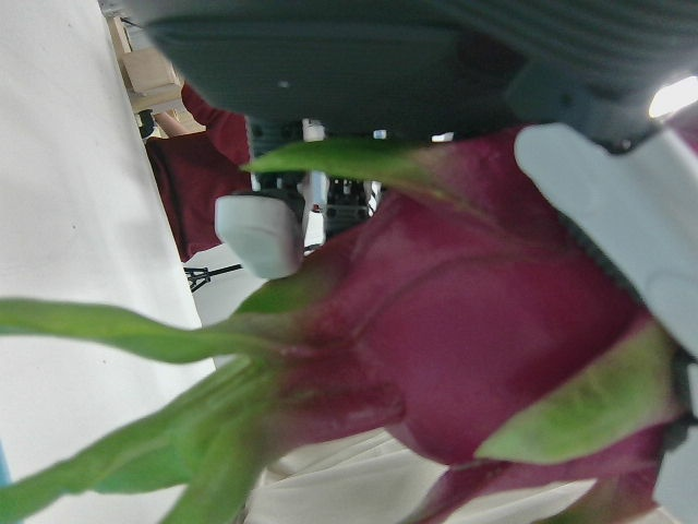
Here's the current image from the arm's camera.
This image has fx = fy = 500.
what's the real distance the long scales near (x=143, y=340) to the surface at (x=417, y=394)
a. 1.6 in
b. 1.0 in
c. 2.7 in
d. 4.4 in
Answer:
c
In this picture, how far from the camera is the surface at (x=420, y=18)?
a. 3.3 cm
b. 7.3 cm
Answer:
b
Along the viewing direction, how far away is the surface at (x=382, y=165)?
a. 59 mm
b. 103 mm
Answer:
b
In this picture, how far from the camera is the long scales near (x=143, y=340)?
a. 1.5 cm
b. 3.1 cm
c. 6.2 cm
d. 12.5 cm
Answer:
d
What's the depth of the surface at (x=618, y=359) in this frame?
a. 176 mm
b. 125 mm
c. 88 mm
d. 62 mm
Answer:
c
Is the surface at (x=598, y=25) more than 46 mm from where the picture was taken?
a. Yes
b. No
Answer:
a
